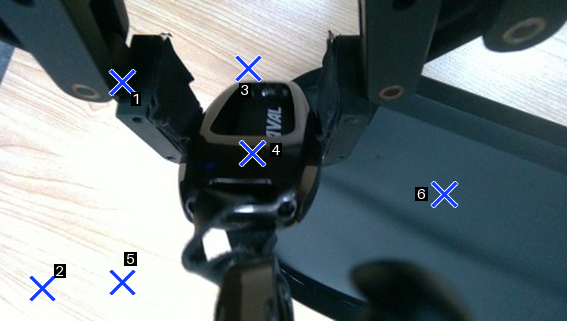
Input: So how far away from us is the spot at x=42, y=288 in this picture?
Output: 22.0 centimetres.
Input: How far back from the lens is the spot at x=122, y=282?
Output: The spot at x=122, y=282 sits about 21.5 centimetres away.
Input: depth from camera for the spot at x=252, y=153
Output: Estimated at 8.4 centimetres.
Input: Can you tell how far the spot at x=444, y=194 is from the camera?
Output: Roughly 19.5 centimetres.
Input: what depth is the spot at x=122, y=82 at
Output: Its depth is about 7.0 centimetres.
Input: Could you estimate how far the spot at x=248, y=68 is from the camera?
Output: Depth: 20.7 centimetres.
